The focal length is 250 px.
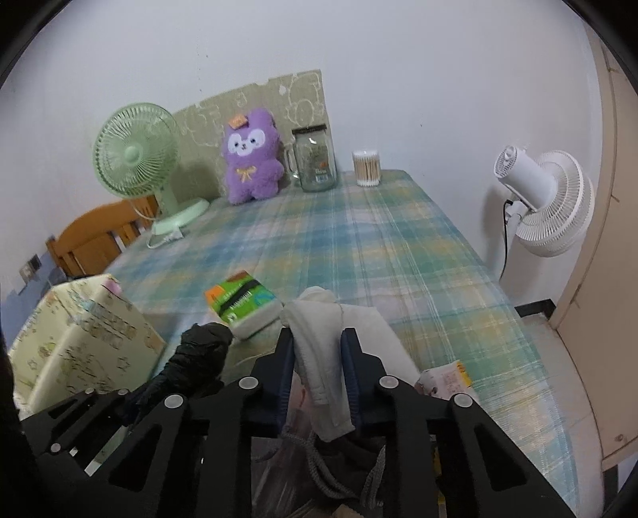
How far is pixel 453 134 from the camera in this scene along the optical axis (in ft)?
1.580

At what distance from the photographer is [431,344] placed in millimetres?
173

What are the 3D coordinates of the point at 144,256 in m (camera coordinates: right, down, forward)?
(-0.361, -0.039, 0.422)

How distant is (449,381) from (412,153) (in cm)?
58.5

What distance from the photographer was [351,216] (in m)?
0.370

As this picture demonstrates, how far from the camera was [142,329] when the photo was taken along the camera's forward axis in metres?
0.185

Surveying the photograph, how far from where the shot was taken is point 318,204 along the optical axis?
0.433 meters

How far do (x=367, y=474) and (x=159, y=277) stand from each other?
38.3cm

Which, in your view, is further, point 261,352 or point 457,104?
point 457,104

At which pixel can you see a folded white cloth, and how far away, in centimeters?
(323, 350), 11.0 centimeters

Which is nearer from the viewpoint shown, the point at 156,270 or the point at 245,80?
the point at 156,270

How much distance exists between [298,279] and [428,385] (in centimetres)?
18.9

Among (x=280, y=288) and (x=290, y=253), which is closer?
(x=280, y=288)

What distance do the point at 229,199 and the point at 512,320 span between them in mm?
565

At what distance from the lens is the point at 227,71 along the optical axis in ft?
1.362

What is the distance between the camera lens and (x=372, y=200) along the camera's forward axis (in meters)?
0.409

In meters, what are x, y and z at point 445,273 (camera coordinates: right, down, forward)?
(0.134, 0.000, 0.232)

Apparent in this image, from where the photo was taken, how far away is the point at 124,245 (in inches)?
27.71
